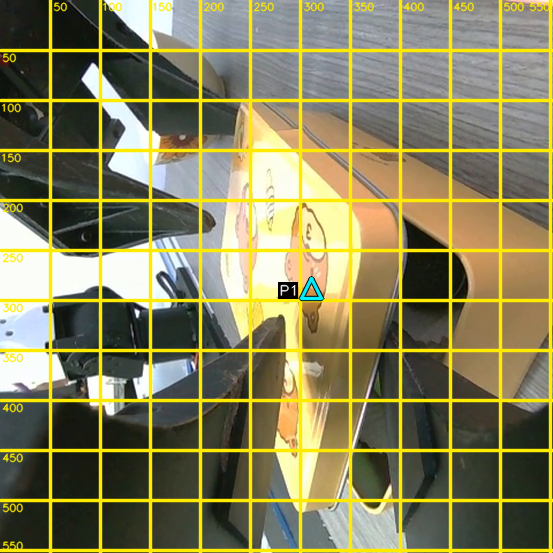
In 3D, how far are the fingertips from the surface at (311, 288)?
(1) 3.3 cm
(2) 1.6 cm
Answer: 2
